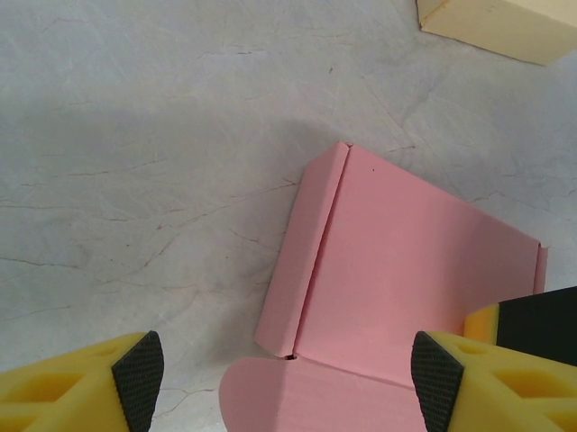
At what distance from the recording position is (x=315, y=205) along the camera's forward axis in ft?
0.552

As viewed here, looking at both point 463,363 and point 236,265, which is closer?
point 463,363

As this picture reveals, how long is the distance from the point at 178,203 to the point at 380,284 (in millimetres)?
105

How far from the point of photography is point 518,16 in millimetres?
252

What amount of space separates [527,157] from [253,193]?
240 mm

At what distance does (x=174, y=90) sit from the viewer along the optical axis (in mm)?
183

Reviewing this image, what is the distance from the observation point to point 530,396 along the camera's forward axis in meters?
0.069

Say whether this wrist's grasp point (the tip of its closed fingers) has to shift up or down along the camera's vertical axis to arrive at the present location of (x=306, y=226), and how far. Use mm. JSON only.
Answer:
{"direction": "up", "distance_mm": 31}

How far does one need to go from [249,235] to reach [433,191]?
0.326 ft

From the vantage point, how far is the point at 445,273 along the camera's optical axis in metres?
0.182

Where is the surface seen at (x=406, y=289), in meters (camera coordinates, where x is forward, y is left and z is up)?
(0.170, -0.059, -0.035)

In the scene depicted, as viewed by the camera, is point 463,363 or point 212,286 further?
point 212,286

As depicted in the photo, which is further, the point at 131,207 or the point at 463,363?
the point at 131,207

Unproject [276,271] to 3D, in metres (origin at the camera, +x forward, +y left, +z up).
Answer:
(0.186, 0.004, -0.028)

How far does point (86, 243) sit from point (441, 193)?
0.177 metres

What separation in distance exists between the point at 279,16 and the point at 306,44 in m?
0.023

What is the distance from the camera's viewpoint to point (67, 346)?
149 mm

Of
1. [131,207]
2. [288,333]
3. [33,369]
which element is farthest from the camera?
[131,207]

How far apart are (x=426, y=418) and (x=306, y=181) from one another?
12.9 cm

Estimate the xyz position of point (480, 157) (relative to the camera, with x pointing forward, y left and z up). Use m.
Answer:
(0.265, -0.149, 0.046)

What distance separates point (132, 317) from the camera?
0.160 m

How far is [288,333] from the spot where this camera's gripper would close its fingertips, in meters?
0.056

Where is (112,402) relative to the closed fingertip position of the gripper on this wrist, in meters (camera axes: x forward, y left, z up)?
(-0.025, 0.034, -0.001)

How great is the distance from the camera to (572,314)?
0.130 metres

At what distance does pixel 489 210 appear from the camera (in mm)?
261

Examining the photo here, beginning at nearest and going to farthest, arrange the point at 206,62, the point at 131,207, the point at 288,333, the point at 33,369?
the point at 33,369 < the point at 288,333 < the point at 131,207 < the point at 206,62

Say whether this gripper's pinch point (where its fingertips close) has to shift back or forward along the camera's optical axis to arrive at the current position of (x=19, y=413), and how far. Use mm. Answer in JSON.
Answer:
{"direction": "back", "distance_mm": 36}
